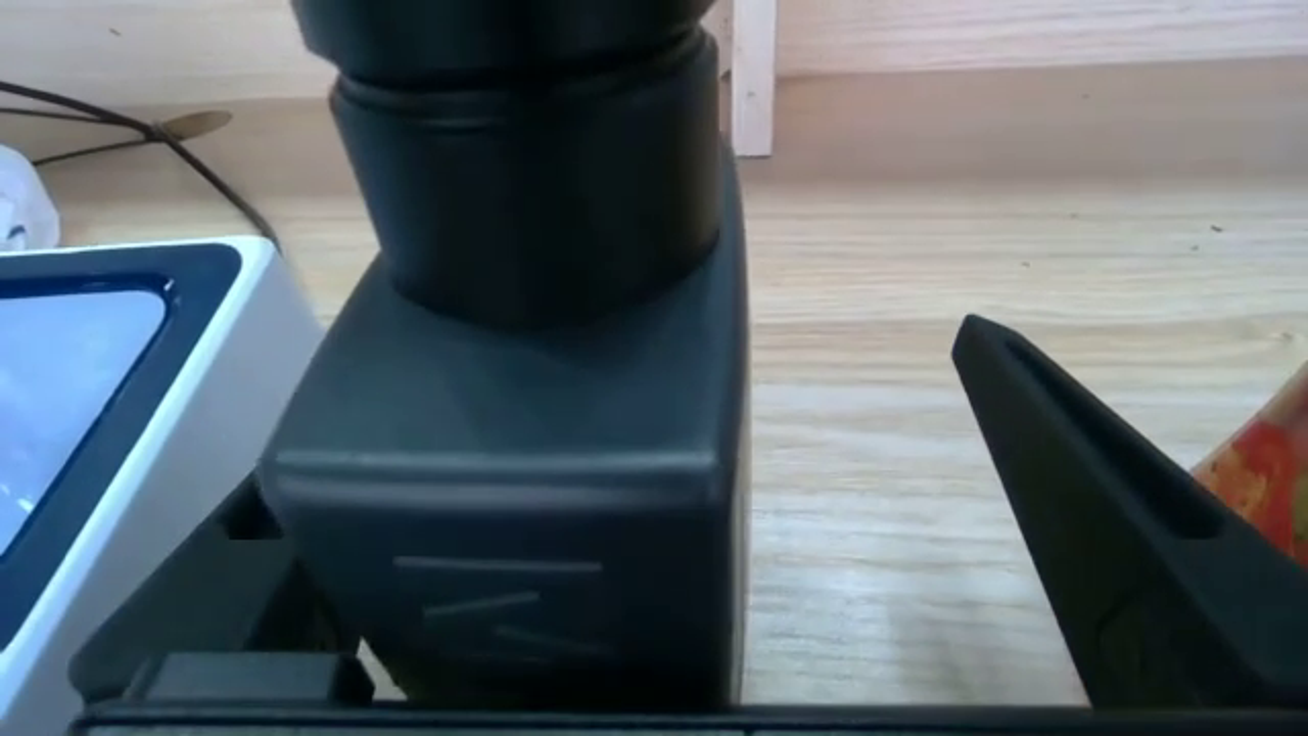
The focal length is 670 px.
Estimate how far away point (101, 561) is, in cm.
9.5
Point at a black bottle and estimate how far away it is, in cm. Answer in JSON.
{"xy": [505, 469], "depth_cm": 4.4}
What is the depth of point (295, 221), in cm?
29.9
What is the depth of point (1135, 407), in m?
0.17
